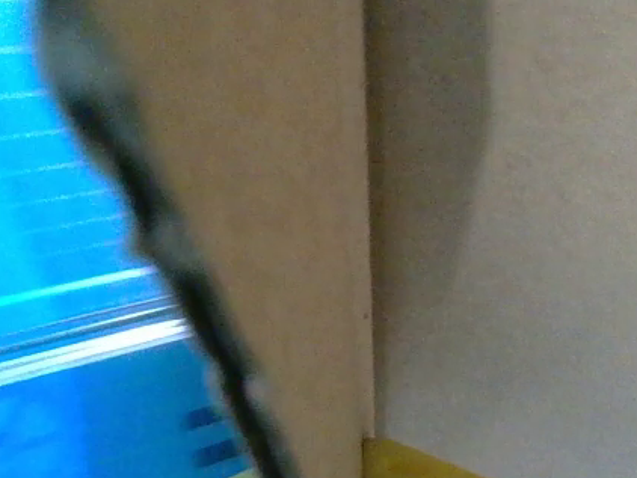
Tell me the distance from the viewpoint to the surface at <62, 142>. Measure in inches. Around 18.5 inches.
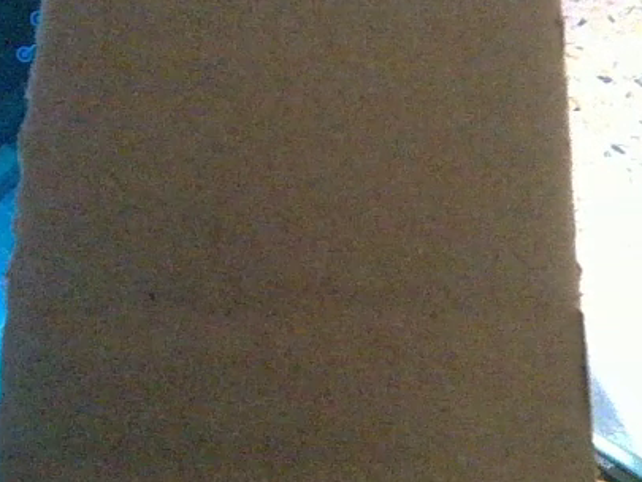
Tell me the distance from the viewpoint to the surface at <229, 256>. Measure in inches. Around 2.3 inches.
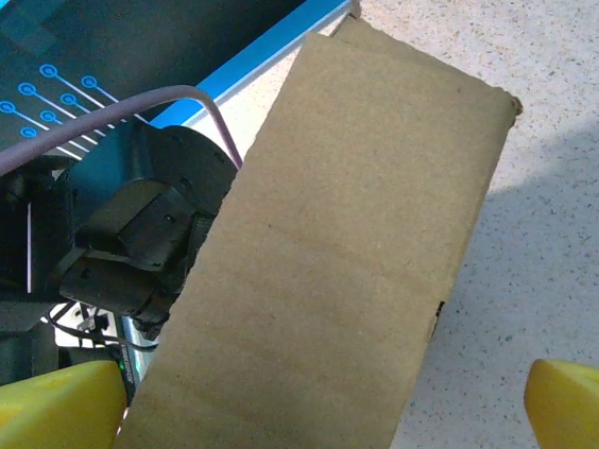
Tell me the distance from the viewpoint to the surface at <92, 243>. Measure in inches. Around 8.0 inches.
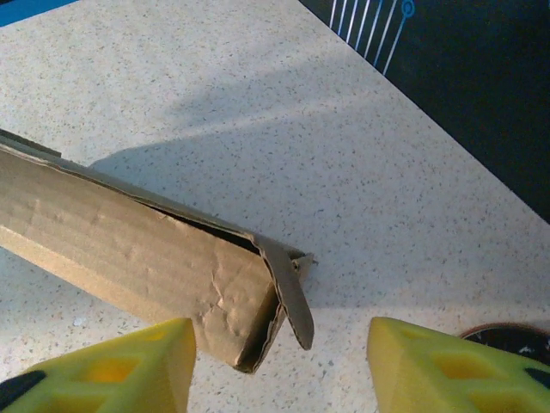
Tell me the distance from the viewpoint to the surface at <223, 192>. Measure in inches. Around 13.7 inches.
